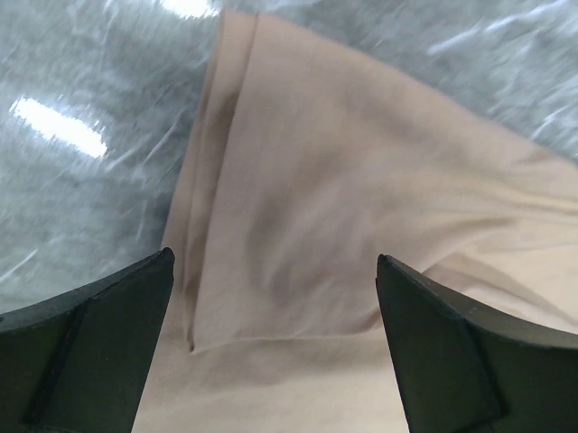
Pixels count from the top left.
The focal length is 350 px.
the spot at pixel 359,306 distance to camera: 21.1 centimetres
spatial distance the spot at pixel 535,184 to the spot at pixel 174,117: 20.2 centimetres
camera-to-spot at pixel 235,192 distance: 16.3 centimetres
